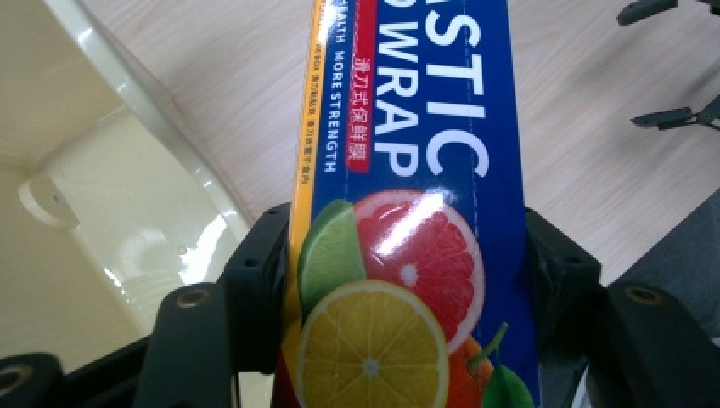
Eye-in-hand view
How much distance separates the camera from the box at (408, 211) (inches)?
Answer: ~3.3in
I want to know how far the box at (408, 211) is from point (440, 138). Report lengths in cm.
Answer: ~2.1cm
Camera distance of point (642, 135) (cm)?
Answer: ~39.3cm
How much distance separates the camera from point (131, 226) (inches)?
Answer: ~13.1in
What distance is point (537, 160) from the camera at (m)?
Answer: ~0.380m
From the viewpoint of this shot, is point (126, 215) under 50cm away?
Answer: yes
